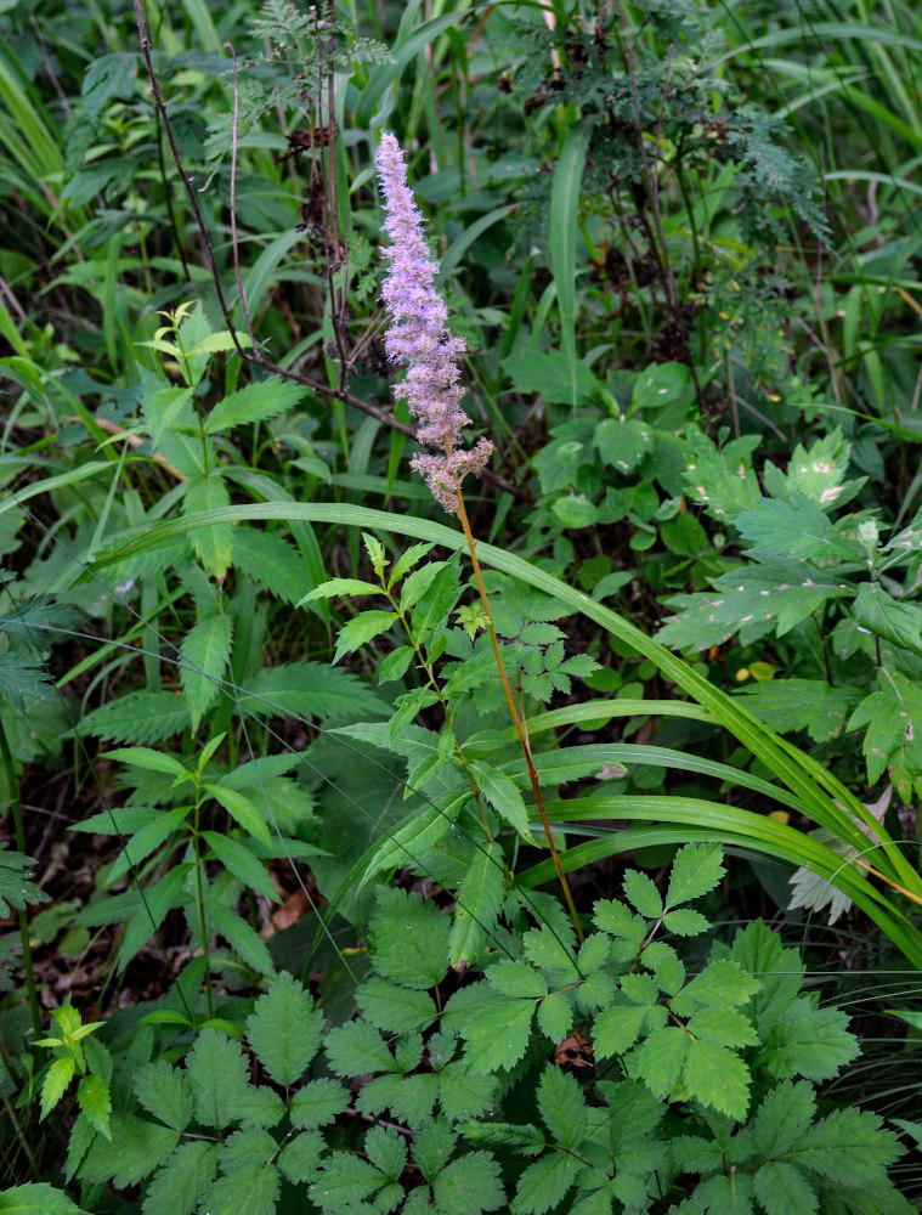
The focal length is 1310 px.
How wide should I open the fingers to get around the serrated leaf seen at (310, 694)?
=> 0.032 metres
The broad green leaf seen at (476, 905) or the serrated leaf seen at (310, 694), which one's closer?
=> the broad green leaf
